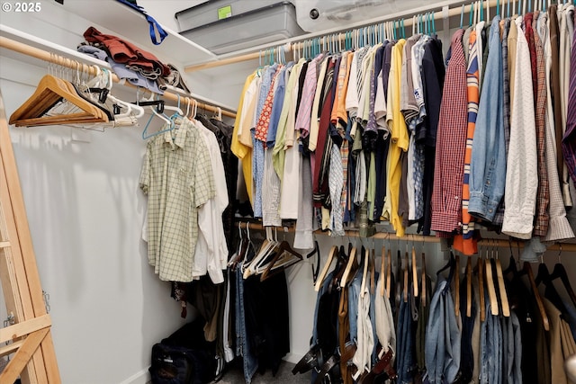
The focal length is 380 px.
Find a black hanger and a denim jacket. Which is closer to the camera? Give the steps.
Black hanger: pixel (317, 261), depth ≈ 218.9 cm
Denim jacket: pixel (490, 138), depth ≈ 120.2 cm
Compare the depths: 120.2 < 218.9
Closer to the camera: denim jacket
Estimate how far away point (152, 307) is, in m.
2.031
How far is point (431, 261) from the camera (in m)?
1.878
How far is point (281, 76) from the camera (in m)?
1.712
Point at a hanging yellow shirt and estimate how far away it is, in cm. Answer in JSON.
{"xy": [395, 136], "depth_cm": 138.2}
